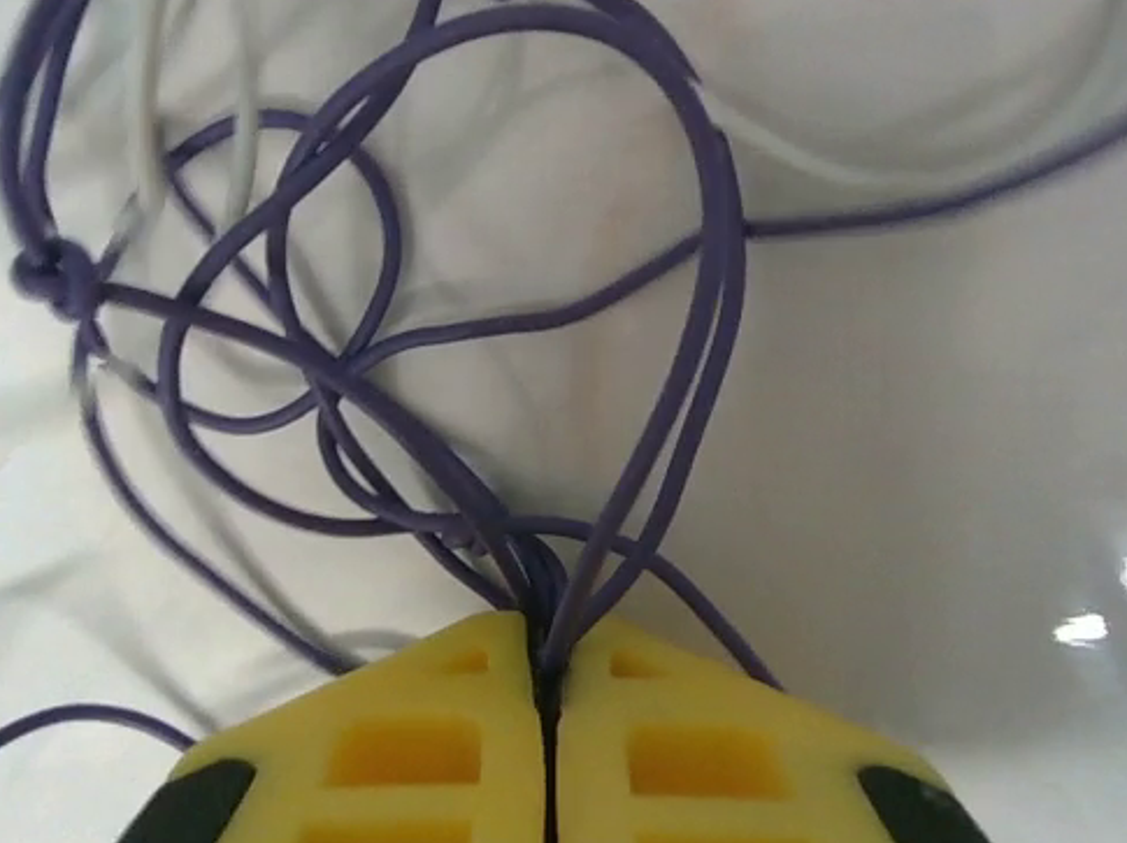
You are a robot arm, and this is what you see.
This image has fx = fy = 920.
- estimated width of the small knot at <59, 277>: 0.010 m
